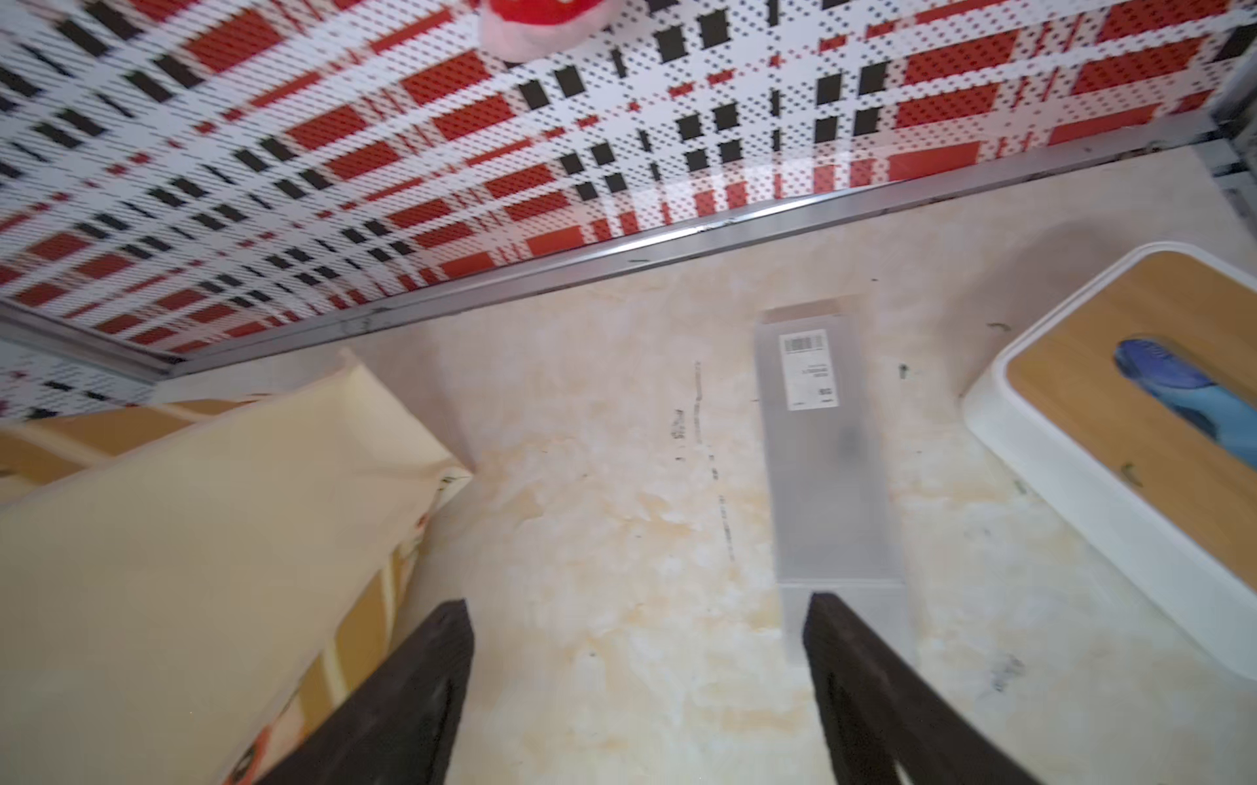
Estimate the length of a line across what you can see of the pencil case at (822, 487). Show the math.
Real size ≈ 7.5 cm
Edges: (770, 494), (885, 479)
Apparent size = √((885 − 770)² + (494 − 479)²) = 116 px
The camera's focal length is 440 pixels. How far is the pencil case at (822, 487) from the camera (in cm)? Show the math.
Depth = focal length × real size / apparent size = 440 × 7.5 / 116 = 28.4 cm
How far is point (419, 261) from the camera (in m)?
0.511
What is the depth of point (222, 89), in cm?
32.6
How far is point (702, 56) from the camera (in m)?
0.321
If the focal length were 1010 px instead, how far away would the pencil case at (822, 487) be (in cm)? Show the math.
Depth = focal length × real size / apparent size = 1010 × 7.5 / 116 = 65.3 cm
